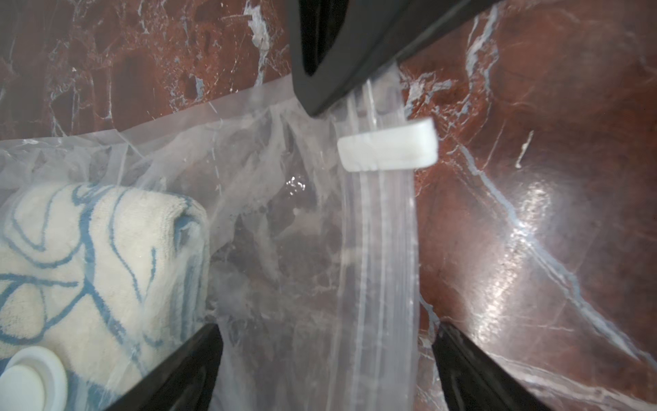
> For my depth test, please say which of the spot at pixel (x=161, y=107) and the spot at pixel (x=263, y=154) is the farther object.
Of the two, the spot at pixel (x=161, y=107) and the spot at pixel (x=263, y=154), the farther is the spot at pixel (x=161, y=107).
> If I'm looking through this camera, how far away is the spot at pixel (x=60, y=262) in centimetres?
Looking through the camera, the spot at pixel (x=60, y=262) is about 16.1cm away.
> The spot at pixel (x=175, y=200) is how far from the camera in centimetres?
Along the camera's viewing axis, the spot at pixel (x=175, y=200) is 15.0cm out.
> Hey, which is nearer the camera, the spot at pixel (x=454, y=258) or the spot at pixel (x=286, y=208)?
Between the spot at pixel (x=286, y=208) and the spot at pixel (x=454, y=258), the nearer to the camera turns out to be the spot at pixel (x=454, y=258).
